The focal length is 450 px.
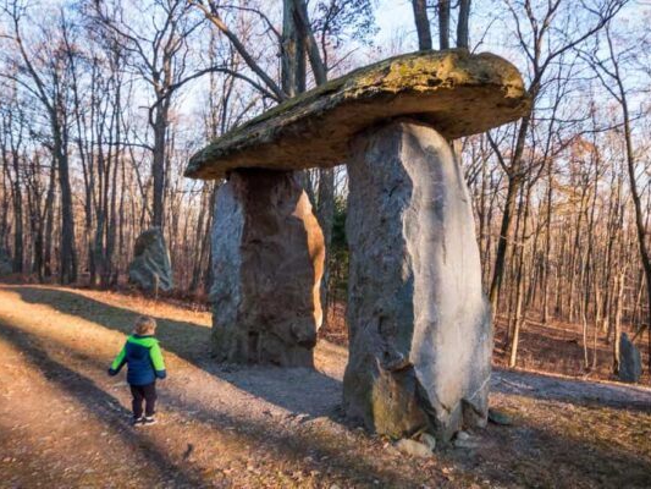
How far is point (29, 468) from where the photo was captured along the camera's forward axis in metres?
3.55

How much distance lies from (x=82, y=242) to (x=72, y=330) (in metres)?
35.2

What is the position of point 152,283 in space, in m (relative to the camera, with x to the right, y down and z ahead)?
(-5.98, 1.32, 15.44)

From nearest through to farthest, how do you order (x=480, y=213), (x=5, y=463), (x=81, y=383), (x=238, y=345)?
(x=5, y=463), (x=81, y=383), (x=238, y=345), (x=480, y=213)

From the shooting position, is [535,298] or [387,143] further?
[535,298]

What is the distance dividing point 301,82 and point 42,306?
8.13 metres

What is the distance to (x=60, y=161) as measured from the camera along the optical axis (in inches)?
652

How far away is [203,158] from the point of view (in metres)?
6.41

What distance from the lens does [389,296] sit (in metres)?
4.26

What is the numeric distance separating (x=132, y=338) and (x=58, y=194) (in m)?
35.2

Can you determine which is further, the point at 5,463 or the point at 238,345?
the point at 238,345

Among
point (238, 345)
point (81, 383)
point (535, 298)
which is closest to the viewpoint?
point (81, 383)

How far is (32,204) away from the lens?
78.3 ft

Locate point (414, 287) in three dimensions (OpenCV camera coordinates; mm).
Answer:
(811, 394, 4104)

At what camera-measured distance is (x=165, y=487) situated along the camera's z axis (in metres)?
3.29

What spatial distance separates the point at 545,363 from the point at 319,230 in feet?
31.6

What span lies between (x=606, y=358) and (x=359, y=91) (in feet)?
55.4

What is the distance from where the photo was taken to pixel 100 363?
21.4ft

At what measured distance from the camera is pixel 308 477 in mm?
3432

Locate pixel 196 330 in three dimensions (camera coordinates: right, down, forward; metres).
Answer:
(-2.67, 1.78, 9.25)

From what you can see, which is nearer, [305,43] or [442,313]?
[442,313]

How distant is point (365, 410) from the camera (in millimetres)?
4294

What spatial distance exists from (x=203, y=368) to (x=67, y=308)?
5.72 metres
